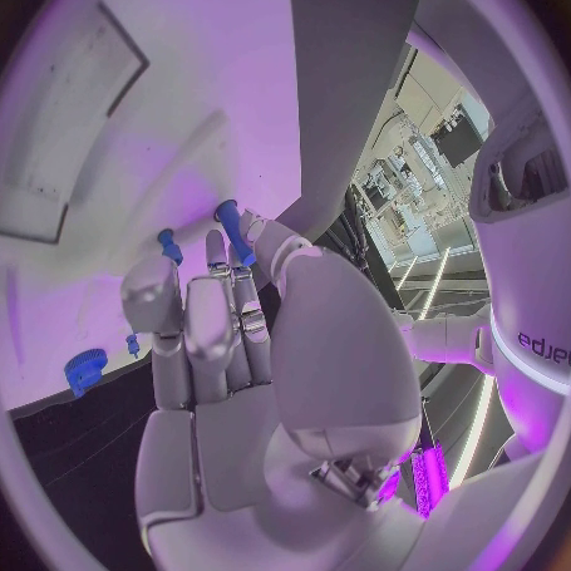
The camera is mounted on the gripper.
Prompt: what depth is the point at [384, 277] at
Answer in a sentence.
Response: I'd say 1332 mm.

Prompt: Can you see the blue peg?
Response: yes

